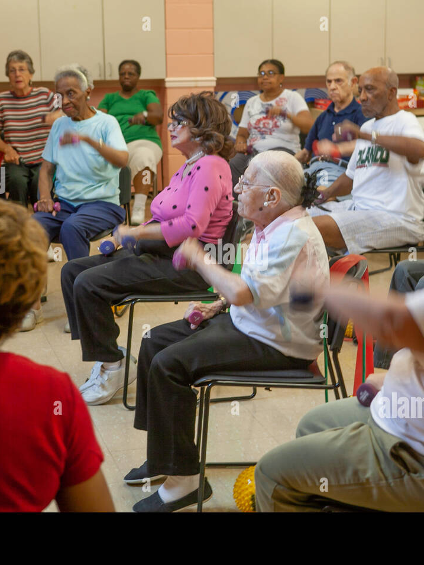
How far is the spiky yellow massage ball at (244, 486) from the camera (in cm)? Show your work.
Edge pixels: (246, 467), (247, 512)
Real size ≈ 13.5 cm
Size in pixels = √((247 − 246)² + (512 − 467)²) = 45 px
Focal length ≈ 790 px
Distance = focal length × real size ÷ size in pixels = 790 × 13.5 ÷ 45 = 237.0 cm
